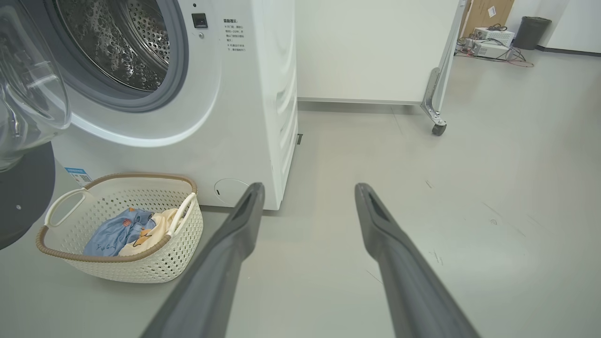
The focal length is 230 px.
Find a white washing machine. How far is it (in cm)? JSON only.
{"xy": [178, 66], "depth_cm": 41.2}
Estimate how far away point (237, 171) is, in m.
0.536
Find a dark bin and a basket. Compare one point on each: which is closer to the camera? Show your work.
Dark bin: pixel (533, 27), depth: about 208.5 cm
Basket: pixel (155, 193), depth: about 58.7 cm
Compare the depths: 58.7 < 208.5
Answer: basket
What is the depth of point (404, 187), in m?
0.728
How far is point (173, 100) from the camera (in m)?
0.456
